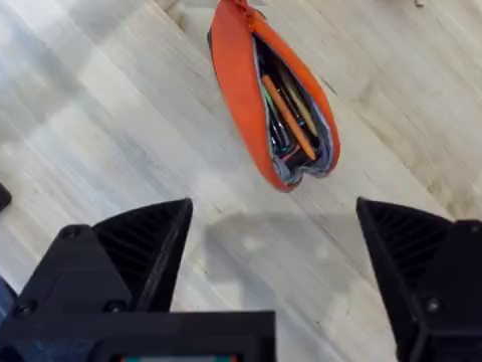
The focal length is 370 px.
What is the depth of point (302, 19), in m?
0.48
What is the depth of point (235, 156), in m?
0.46
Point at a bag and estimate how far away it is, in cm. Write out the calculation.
Position in the image: (270, 88)
Opposite edges: (230, 109), (308, 70)
Apparent size = √((308 − 230)² + (109 − 70)²) = 87 px
Real size ≈ 9.5 cm
Depth = focal length × real size ÷ apparent size = 370 × 9.5 ÷ 87 = 40.4 cm
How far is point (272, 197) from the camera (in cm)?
46.0
